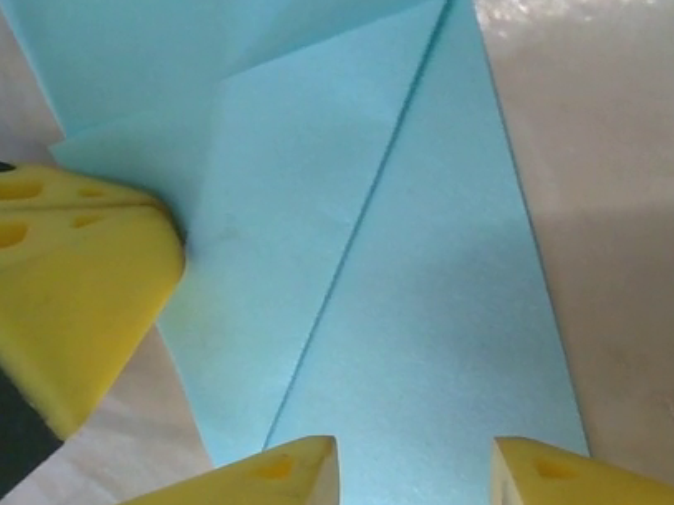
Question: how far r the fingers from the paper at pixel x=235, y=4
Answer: 2.9 inches

